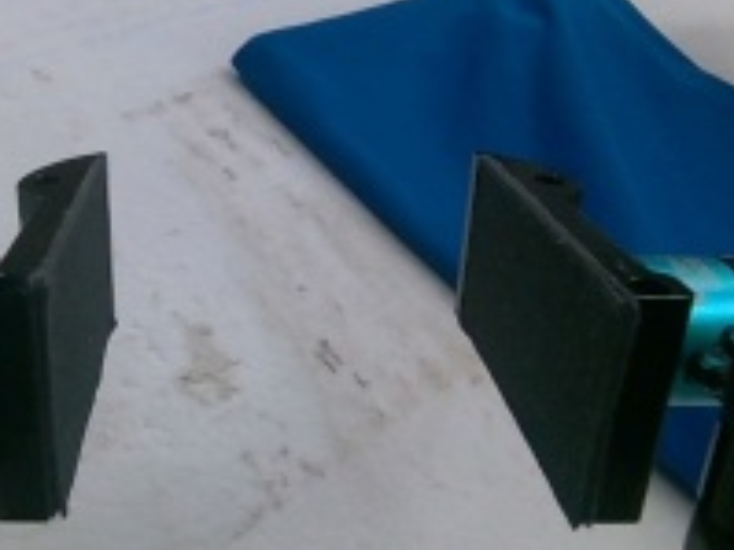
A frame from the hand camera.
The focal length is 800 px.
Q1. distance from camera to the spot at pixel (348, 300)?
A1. Roughly 21.5 cm

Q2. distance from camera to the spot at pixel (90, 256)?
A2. Roughly 9.3 cm

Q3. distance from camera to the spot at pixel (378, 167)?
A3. Roughly 24.8 cm

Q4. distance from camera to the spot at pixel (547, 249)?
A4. Roughly 9.4 cm

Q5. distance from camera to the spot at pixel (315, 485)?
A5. Roughly 17.6 cm

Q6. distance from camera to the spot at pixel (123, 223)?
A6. Roughly 20.7 cm

